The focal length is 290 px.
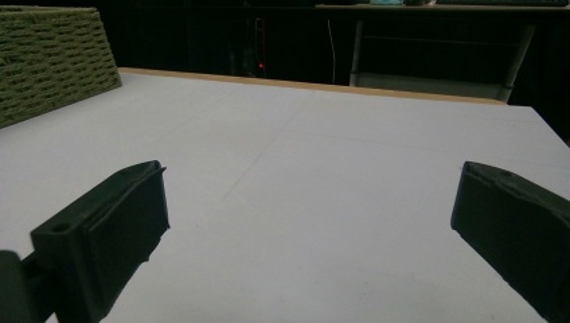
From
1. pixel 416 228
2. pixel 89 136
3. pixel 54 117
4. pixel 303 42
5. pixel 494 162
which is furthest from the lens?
pixel 303 42

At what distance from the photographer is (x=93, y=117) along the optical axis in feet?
1.232

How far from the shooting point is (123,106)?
40.6 cm

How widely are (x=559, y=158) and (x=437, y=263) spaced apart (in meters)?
0.200

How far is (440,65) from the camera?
155.4cm

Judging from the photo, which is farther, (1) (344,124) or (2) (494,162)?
(1) (344,124)

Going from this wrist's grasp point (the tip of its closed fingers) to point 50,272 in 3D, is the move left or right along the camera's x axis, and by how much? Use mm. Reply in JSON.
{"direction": "left", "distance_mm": 53}

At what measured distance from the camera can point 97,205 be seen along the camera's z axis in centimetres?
6.3

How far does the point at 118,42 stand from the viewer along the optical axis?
130.6 cm

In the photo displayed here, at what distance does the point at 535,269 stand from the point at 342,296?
0.352 ft

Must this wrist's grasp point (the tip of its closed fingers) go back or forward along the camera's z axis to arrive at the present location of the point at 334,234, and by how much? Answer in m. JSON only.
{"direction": "forward", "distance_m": 0.083}

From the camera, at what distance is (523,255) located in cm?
6.8

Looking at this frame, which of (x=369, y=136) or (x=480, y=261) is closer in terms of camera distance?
(x=480, y=261)

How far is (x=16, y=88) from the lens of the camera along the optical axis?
1.172 feet

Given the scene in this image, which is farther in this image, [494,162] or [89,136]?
[89,136]

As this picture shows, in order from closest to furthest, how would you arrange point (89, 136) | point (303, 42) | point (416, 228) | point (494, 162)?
point (416, 228) < point (494, 162) < point (89, 136) < point (303, 42)

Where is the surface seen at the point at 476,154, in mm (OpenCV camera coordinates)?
(185, -7, 279)

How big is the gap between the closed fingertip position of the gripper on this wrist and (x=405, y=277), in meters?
0.101

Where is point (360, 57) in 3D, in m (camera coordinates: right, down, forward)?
(0.432, -0.588, 1.645)

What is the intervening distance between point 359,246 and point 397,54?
5.404 feet

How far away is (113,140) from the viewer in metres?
0.317

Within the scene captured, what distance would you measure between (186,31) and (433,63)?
129.6 cm

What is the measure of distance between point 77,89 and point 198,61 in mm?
1212

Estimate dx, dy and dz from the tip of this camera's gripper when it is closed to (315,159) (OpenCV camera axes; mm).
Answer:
(20, -8, 163)

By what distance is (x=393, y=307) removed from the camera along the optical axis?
0.497 feet

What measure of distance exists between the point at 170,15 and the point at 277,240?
148.2 centimetres

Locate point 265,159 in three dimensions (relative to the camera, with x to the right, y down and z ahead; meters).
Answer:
(-0.018, -0.002, 0.277)
